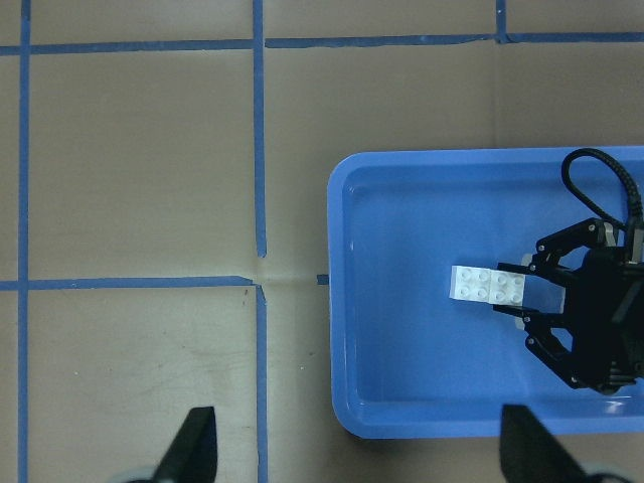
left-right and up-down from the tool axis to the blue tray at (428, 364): 8.7 centimeters right / 9.6 centimeters down
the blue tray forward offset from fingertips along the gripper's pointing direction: 29.2 centimeters
